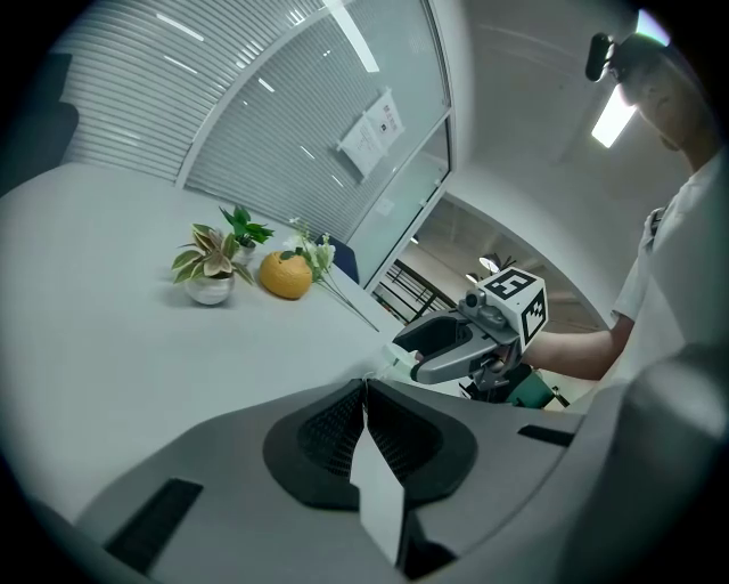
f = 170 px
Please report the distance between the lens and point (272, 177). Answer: 24.7 in
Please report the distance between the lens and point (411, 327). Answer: 9.1 in
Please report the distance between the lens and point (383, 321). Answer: 20.4 in
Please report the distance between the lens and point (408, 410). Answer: 2.7 in
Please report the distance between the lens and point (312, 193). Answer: 32.8 in
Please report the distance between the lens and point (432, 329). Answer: 9.1 in
